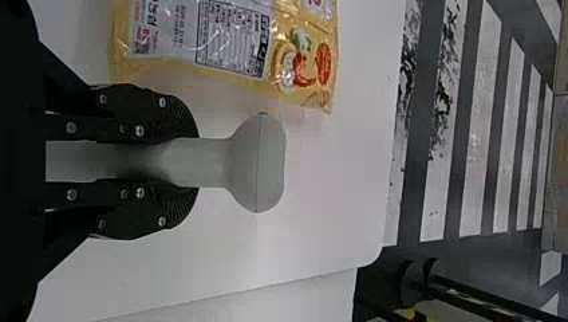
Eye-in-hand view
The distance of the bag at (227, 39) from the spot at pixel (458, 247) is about 3.00 m.
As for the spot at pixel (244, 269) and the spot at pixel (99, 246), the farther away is the spot at pixel (244, 269).
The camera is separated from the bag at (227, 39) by 0.25 m.
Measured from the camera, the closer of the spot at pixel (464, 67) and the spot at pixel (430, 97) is the spot at pixel (430, 97).
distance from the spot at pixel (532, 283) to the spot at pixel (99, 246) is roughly 6.17 m
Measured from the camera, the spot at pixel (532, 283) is 4.55 m away.
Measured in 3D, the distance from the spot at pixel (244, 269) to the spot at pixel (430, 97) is 2.20 m.
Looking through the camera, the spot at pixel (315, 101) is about 0.33 m away.
